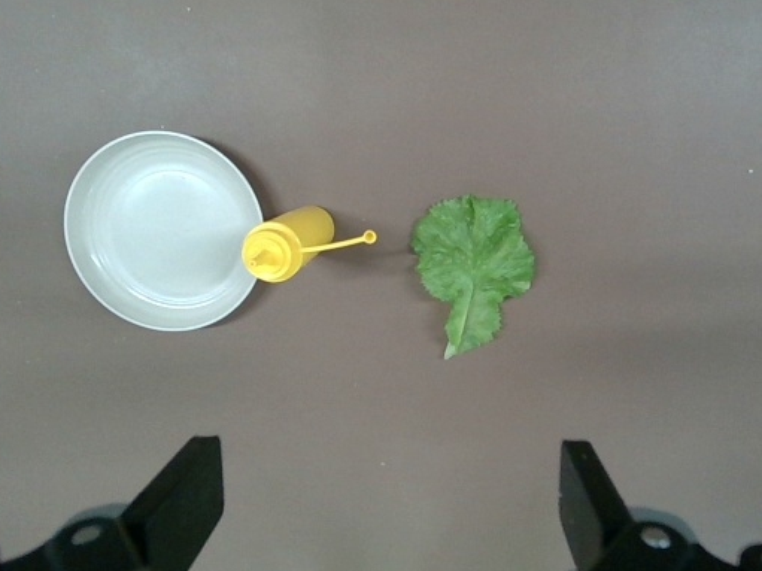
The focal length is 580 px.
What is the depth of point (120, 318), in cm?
60.4
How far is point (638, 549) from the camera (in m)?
0.101
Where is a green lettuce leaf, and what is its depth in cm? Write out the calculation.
Pixel: (476, 257)
Endpoints: (455, 198), (496, 329)
Apparent size = √((496 - 455)² + (329 - 198)²) = 137 px
Physical size ≈ 13.9 cm
Distance from the camera = focal length × physical size / apparent size = 580 × 13.9 / 137 = 58.8 cm
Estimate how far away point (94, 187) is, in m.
0.564
